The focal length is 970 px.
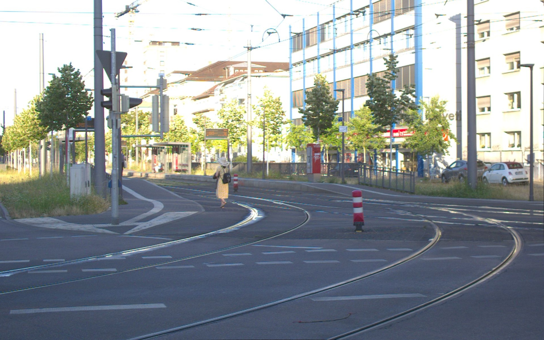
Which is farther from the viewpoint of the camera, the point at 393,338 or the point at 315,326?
the point at 315,326

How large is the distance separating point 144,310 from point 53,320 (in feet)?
2.99

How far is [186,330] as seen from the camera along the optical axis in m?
8.68

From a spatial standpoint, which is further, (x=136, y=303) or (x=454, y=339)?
(x=136, y=303)

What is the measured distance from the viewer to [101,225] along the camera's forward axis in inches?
854

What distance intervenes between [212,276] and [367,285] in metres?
2.12

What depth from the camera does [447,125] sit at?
233ft

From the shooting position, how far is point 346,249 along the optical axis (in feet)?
51.3

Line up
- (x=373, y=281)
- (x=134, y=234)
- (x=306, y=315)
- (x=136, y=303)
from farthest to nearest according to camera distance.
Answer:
(x=134, y=234)
(x=373, y=281)
(x=136, y=303)
(x=306, y=315)

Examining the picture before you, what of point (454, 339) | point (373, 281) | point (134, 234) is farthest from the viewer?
point (134, 234)

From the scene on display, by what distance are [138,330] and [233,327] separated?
2.80 ft

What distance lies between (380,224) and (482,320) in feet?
40.0

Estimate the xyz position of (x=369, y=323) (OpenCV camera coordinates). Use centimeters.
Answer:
(92, 145, 902)

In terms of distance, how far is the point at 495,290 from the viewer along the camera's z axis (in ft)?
36.0

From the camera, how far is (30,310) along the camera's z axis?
9878 millimetres

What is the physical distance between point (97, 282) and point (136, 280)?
19.1 inches

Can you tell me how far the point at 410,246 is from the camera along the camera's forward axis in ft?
53.0

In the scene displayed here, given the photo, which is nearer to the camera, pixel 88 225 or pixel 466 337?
pixel 466 337

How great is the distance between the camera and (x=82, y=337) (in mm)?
8447

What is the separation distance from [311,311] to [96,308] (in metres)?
2.20

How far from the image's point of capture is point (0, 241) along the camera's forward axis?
1847 cm

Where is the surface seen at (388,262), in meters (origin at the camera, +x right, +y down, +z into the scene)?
(1.69, 1.36, 13.92)

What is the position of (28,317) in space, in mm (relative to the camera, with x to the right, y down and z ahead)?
(-2355, 1462, 9456)
